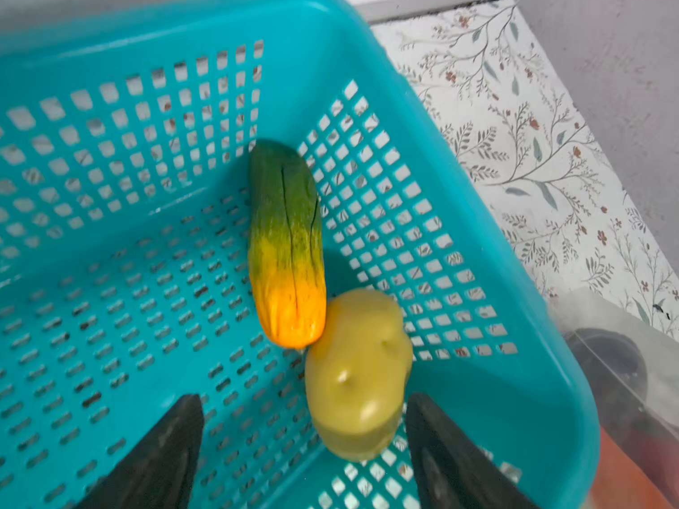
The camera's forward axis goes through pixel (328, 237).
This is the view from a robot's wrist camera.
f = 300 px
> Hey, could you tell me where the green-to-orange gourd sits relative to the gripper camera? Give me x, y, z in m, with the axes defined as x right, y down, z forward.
[-0.010, 0.005, 0.178]
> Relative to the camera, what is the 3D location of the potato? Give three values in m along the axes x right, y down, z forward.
[0.030, 0.072, 0.166]
